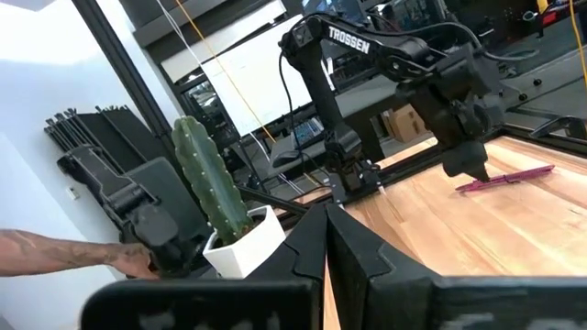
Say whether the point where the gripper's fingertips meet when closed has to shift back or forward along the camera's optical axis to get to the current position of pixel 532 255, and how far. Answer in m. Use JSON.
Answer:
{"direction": "forward", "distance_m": 0.270}

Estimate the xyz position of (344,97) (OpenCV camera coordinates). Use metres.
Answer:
(0.229, -0.349, 1.519)

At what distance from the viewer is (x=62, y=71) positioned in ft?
9.789

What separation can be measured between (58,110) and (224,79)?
5.355 feet

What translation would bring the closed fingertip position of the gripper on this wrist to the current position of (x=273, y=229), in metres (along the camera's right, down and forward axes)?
(-0.057, 0.095, 0.419)

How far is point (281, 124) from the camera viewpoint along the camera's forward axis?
3511 millimetres

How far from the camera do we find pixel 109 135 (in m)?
2.841

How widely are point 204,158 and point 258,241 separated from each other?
0.543ft

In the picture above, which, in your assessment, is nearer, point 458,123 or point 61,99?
point 458,123

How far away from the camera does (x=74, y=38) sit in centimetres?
320.3

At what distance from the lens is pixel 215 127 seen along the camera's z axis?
11.922ft

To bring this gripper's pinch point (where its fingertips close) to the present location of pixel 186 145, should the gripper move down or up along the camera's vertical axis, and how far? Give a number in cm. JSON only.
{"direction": "up", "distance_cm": 5.2}

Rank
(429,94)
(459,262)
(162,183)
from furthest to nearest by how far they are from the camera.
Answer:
1. (162,183)
2. (429,94)
3. (459,262)

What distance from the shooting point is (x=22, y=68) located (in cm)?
267.4

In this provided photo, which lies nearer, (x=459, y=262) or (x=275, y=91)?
(x=459, y=262)

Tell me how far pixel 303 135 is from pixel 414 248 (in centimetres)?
92.7

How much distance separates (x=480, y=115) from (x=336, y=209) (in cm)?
47.8

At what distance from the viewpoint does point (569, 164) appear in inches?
19.78

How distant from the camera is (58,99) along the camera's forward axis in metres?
2.844

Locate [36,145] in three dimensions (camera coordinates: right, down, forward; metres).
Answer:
(-2.293, -0.179, 2.547)

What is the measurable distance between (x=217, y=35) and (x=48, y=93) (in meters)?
1.794

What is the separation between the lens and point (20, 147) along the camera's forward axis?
2.453 m

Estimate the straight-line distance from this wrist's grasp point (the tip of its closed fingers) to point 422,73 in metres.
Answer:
0.439

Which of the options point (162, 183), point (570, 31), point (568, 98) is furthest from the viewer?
point (570, 31)

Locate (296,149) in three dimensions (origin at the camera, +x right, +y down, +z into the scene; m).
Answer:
(-0.012, -0.066, 1.223)

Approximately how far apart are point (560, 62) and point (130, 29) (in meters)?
4.935
